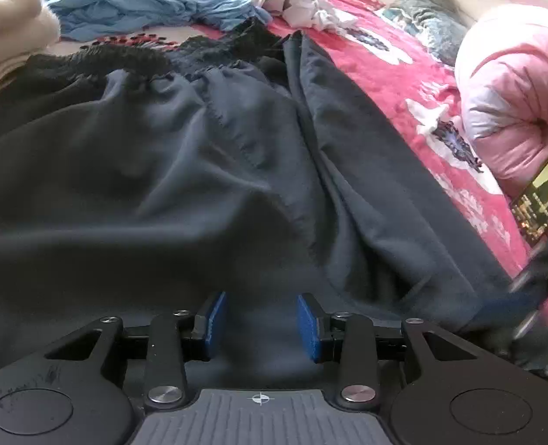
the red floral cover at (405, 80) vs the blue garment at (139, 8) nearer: The blue garment
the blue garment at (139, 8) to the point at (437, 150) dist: 42cm
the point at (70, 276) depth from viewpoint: 13cm
